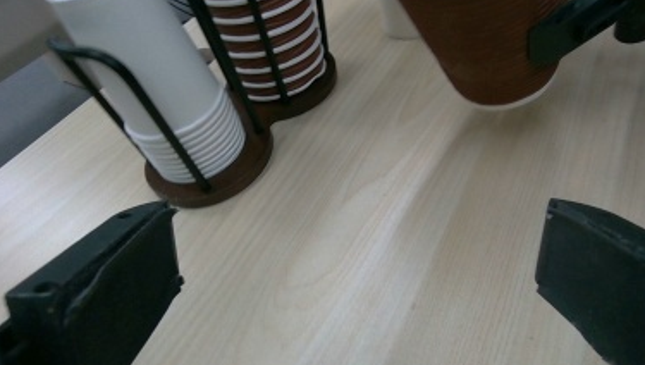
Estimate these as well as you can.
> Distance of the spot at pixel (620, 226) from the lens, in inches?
2.6 inches
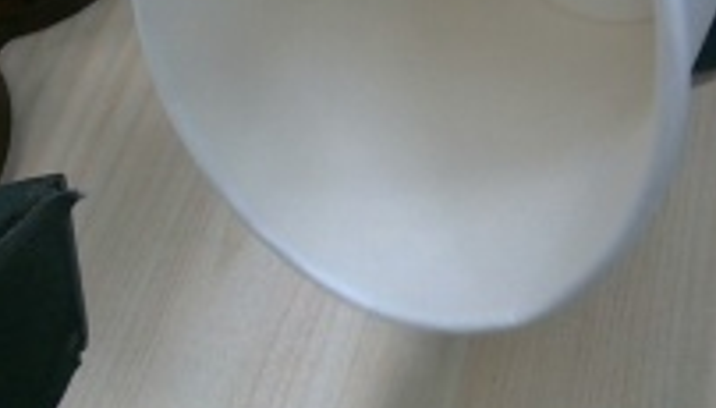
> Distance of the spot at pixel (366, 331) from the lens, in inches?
7.9 inches
